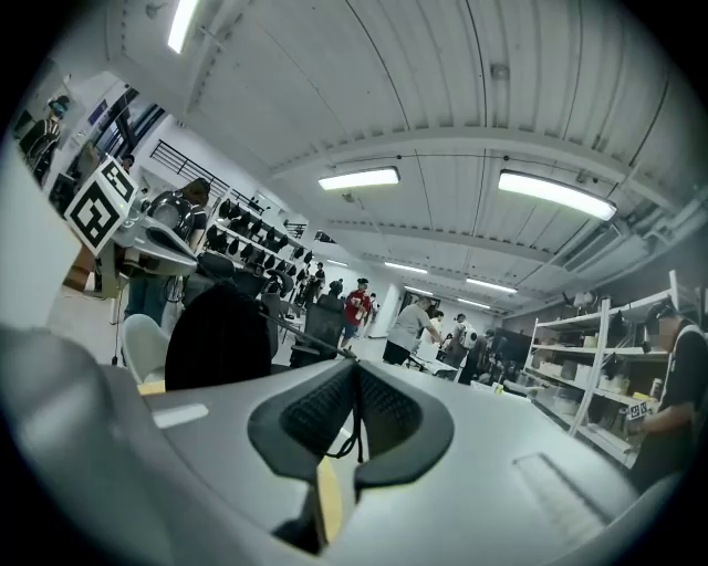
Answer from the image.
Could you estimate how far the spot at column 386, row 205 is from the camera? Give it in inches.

108.1

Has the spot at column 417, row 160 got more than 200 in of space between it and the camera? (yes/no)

No

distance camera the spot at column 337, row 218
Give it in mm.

3928

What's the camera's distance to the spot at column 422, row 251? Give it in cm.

389.5

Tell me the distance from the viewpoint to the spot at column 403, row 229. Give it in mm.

3198

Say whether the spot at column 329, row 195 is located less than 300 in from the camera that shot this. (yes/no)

Yes

